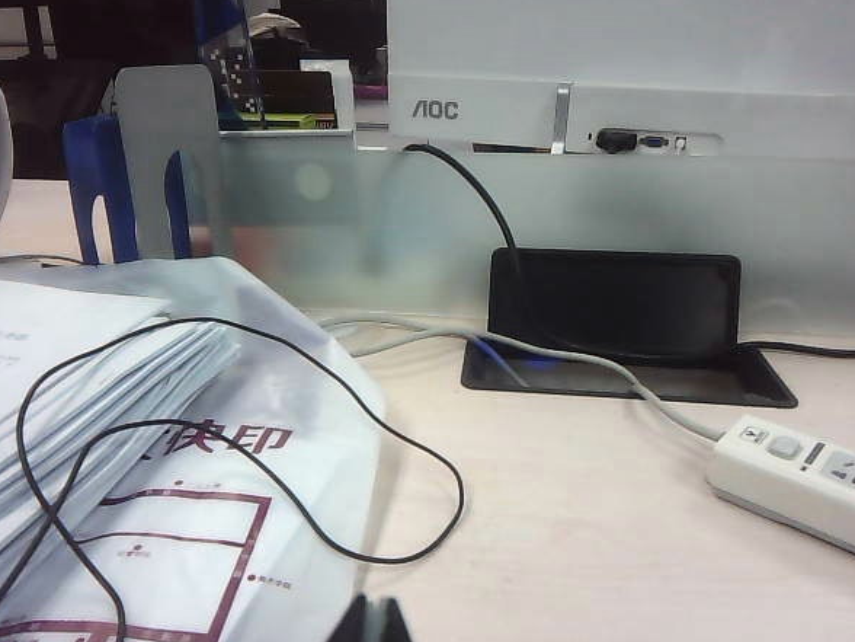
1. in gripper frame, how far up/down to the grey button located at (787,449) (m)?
Down 0.168 m
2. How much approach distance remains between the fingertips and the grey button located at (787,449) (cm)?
25.4 cm
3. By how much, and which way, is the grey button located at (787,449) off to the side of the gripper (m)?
Right 0.215 m
